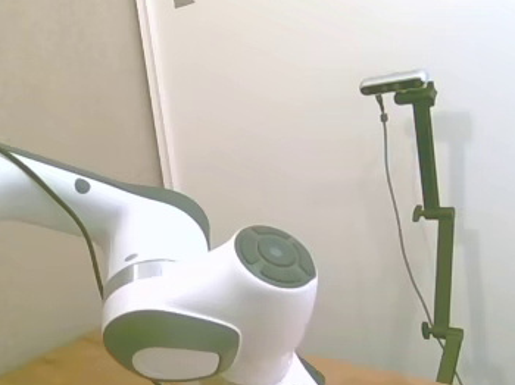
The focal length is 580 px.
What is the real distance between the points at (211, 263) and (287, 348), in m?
0.106
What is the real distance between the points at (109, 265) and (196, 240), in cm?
7.9
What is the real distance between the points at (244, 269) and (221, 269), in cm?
2.0
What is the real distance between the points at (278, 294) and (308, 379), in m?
0.146
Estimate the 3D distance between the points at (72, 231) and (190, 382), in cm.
21.9
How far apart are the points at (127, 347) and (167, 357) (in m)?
0.033
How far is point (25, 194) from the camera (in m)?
0.469
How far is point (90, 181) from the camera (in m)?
0.501
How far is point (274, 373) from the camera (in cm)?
51.7
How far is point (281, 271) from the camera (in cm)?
44.0
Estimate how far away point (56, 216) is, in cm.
50.0
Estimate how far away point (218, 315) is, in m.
0.452
